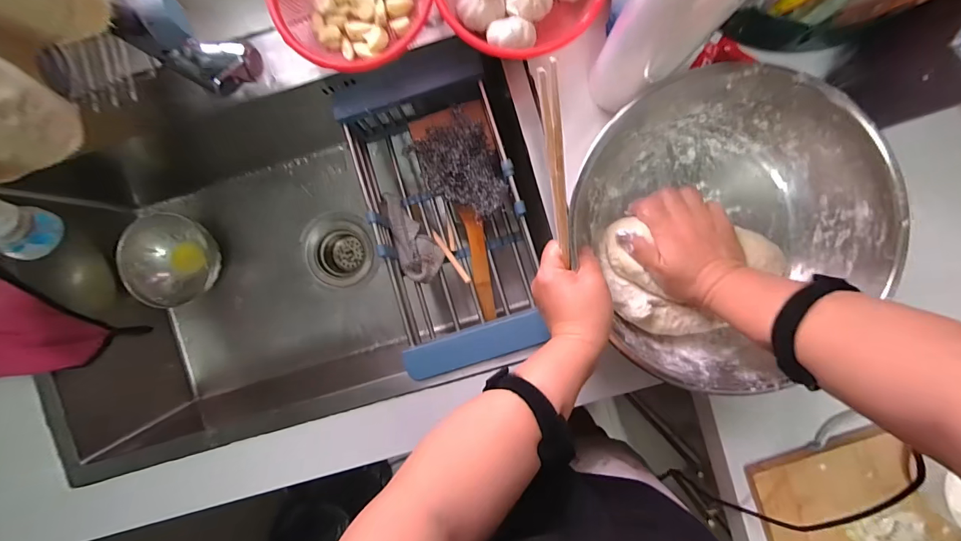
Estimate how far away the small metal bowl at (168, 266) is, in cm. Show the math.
Edge pixels: (115, 260), (222, 260)
Actual span ≈ 16.6 cm
Span in the image = 222 - 115 = 107 px
Focal length ≈ 410 px
Distance = focal length · actual span / span in the image = 410 · 16.6 / 107 = 63.6 cm
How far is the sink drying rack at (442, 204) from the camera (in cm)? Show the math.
Edge pixels: (409, 55), (491, 360)
Actual span ≈ 40.6 cm
Span in the image = √((491 - 409)² + (360 - 55)²) = 316 px
Distance = focal length · actual span / span in the image = 410 · 40.6 / 316 = 52.7 cm
